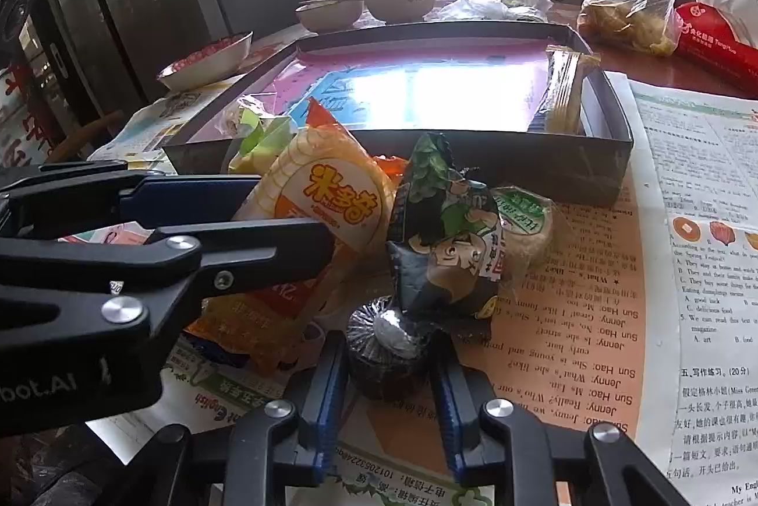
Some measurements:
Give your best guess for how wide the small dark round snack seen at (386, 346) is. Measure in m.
0.02 m.
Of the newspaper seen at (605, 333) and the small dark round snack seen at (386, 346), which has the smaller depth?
The small dark round snack.
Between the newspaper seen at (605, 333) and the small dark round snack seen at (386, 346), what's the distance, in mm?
88 mm.
